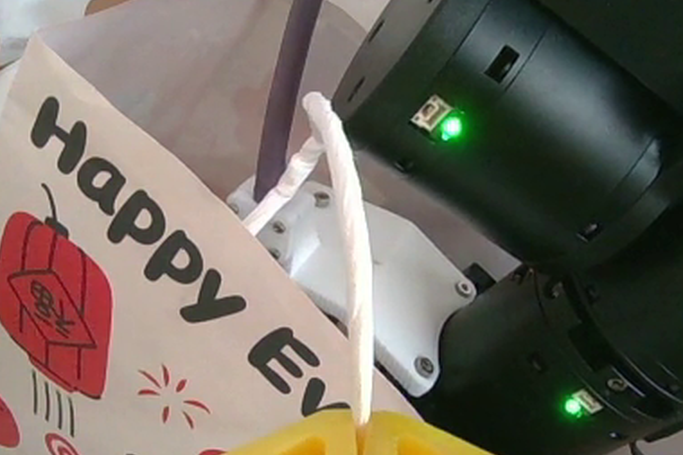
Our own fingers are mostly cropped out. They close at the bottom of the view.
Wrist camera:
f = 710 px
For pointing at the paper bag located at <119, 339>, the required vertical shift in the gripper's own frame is down.
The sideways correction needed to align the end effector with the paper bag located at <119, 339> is 6.6 centimeters to the left.
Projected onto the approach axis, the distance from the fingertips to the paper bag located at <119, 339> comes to 8.0 centimeters.
